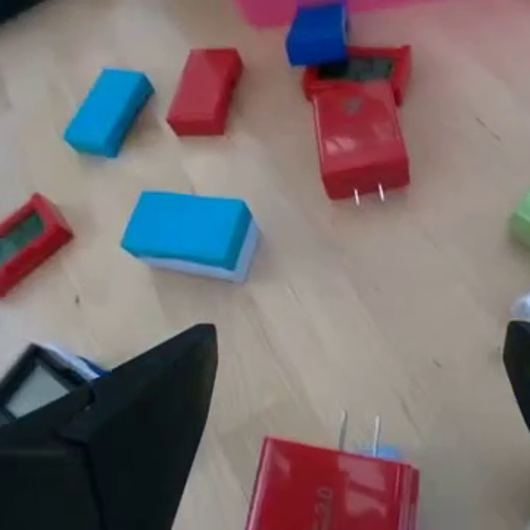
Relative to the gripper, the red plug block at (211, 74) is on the left.
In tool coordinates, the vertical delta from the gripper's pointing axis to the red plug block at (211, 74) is 6.3cm up.
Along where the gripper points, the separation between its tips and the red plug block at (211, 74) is 23.5cm.
